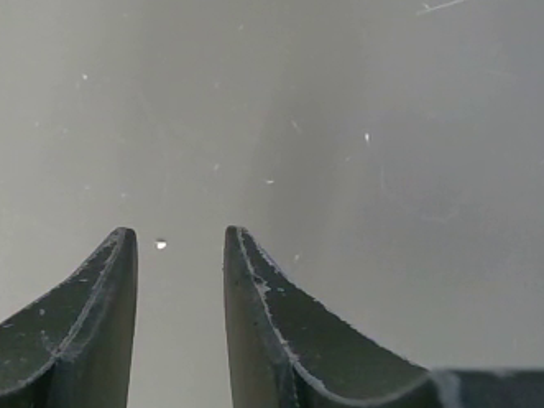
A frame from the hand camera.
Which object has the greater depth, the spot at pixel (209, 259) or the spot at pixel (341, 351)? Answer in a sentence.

The spot at pixel (209, 259) is farther.

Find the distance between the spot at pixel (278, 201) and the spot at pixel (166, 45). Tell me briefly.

About 0.067 metres.

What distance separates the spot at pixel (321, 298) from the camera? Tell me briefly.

About 0.222 metres from the camera.

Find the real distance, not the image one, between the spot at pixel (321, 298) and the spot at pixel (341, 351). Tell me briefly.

0.140 metres

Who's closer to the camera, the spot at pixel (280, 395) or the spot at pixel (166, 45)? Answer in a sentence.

That would be the spot at pixel (280, 395).

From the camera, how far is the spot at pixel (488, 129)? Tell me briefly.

Maybe 0.204 metres.

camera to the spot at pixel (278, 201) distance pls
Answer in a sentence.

I'd estimate 0.220 metres.

